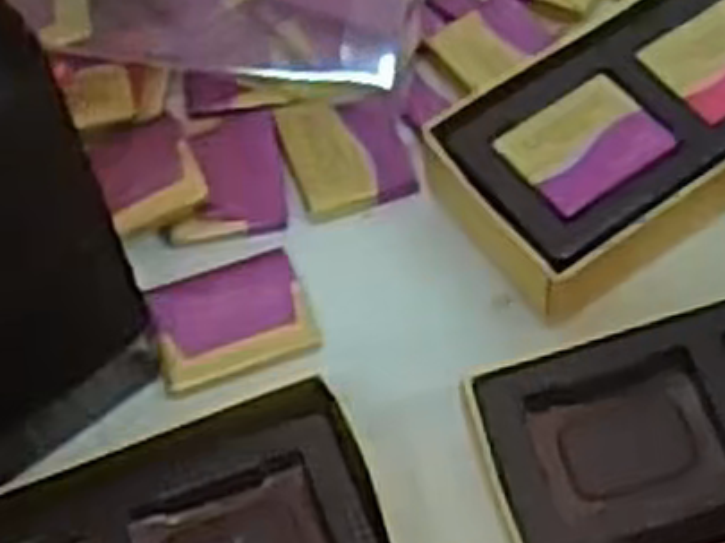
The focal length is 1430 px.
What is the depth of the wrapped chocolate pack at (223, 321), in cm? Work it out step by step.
Endpoints: (158, 345), (306, 295)
Real size ~ 4.1 cm
Size in the image = sqrt((306 - 158)**2 + (345 - 295)**2) = 156 px
Distance = focal length * real size / size in the image = 1430 * 4.1 / 156 = 37.6 cm
